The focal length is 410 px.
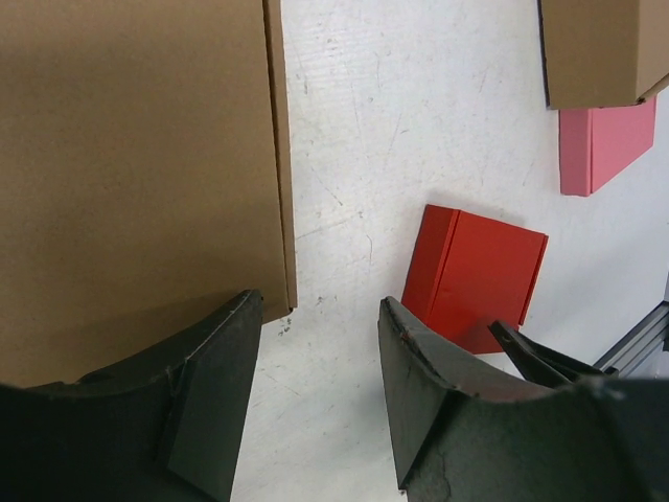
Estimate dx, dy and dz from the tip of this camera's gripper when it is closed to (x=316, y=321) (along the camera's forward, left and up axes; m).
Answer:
(0.104, 0.005, -0.023)

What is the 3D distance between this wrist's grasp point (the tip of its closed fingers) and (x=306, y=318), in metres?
0.102

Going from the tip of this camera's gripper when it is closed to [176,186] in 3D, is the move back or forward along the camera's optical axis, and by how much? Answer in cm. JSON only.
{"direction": "back", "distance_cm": 2.1}

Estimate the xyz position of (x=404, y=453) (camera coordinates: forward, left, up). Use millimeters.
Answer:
(95, -17, -46)

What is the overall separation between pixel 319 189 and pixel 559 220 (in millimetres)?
280

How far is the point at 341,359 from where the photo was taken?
273mm

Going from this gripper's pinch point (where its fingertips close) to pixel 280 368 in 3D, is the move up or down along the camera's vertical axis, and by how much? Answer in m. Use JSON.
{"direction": "down", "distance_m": 0.051}

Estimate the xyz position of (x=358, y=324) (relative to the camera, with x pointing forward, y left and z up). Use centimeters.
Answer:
(27.5, -1.7, -4.6)

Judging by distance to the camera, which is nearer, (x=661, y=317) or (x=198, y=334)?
(x=198, y=334)

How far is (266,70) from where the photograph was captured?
0.135 m

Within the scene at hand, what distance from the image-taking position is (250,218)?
0.475 ft

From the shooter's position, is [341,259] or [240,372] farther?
[341,259]

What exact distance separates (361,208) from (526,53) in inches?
7.37

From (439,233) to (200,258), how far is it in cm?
17.8

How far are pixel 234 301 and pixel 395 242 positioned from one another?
16.3cm

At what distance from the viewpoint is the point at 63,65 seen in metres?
0.105

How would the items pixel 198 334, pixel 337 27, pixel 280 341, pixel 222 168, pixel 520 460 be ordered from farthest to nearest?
pixel 280 341 > pixel 337 27 > pixel 222 168 > pixel 198 334 > pixel 520 460

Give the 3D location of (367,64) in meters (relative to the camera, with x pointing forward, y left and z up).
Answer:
(0.230, -0.020, 0.108)

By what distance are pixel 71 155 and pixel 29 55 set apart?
0.081 ft

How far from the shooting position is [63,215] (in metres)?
0.113

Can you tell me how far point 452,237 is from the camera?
273 mm

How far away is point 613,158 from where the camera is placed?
37.1cm

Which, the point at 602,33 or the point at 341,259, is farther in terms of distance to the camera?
the point at 602,33

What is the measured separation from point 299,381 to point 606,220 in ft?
1.319

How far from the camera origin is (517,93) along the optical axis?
313 millimetres

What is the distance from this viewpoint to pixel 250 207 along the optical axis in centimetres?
14.4

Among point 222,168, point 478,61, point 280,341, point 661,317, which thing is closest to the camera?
point 222,168
